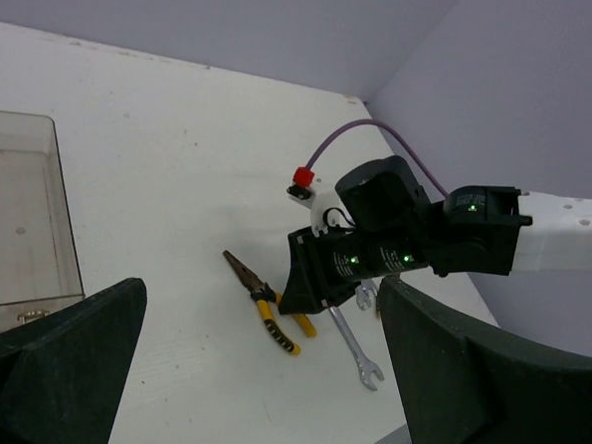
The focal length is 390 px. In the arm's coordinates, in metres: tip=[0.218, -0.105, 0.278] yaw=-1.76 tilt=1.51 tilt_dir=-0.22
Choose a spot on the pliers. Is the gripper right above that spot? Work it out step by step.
Pliers: pixel (261, 292)
Where the gripper would land: (113, 421)
Error right in the image ≈ 0.147 m
Error up in the image ≈ 0.171 m
Image right, in the arm's axes = (cos(yaw), sin(yaw)) = (cos(-1.76), sin(-1.76)) = (-0.188, -0.982)
Image up, in the arm's axes = (-sin(yaw), cos(yaw)) = (0.982, -0.188)
Move = error right × image right + error up × image up = 0.147 × (-0.188, -0.982) + 0.171 × (0.982, -0.188) = (0.140, -0.177) m
New position = tip + move = (0.218, -0.105) + (0.140, -0.177) = (0.358, -0.282) m
Length of the move = √(0.140² + (-0.177)²) = 0.226 m
Lined up (within 0.02 m)? 0.226 ≥ 0.02, so no
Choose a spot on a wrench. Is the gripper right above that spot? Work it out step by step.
Wrench: pixel (367, 368)
Where the gripper would land: (113, 421)
Error right in the image ≈ 0.319 m
Error up in the image ≈ 0.099 m
Image right, in the arm's axes = (cos(yaw), sin(yaw)) = (cos(-1.76), sin(-1.76)) = (-0.188, -0.982)
Image up, in the arm's axes = (-sin(yaw), cos(yaw)) = (0.982, -0.188)
Move = error right × image right + error up × image up = 0.319 × (-0.188, -0.982) + 0.099 × (0.982, -0.188) = (0.037, -0.332) m
New position = tip + move = (0.218, -0.105) + (0.037, -0.332) = (0.255, -0.437) m
Length of the move = √(0.037² + (-0.332)²) = 0.334 m
Lined up (within 0.02 m)? 0.334 ≥ 0.02, so no
